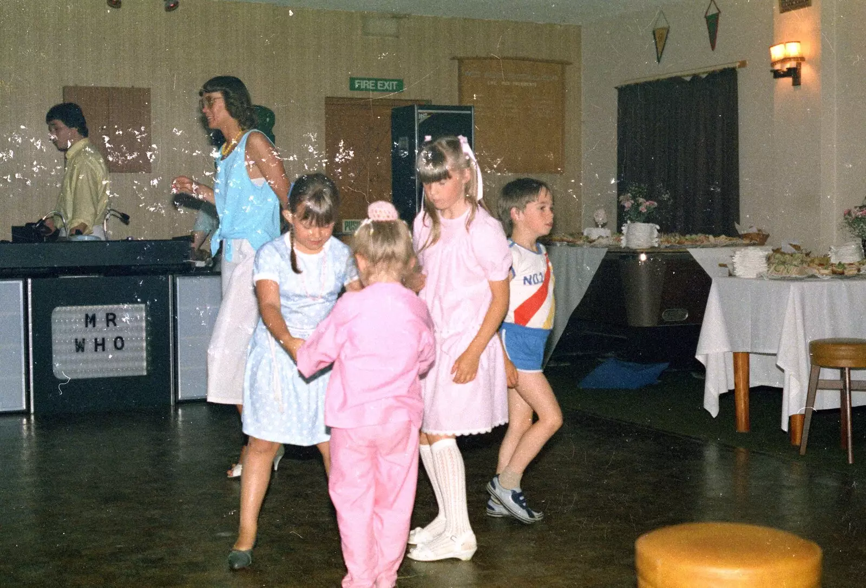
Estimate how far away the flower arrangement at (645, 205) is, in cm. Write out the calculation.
Endpoints: (618, 201), (671, 201)
Actual span ≈ 40.3 cm
Span in the image = 671 − 618 = 53 px
Focal length ≈ 980 px
Distance = focal length × actual span / span in the image = 980 × 40.3 / 53 = 745.2 cm
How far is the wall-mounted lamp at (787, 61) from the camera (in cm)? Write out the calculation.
Endpoints: (793, 41), (793, 86)
Actual span ≈ 34.7 cm
Span in the image = 86 − 41 = 45 px
Distance = focal length × actual span / span in the image = 980 × 34.7 / 45 = 755.7 cm
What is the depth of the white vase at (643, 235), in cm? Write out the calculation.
Endpoints: (623, 233), (658, 233)
Actual span ≈ 22.4 cm
Span in the image = 658 − 623 = 35 px
Distance = focal length × actual span / span in the image = 980 × 22.4 / 35 = 627.2 cm
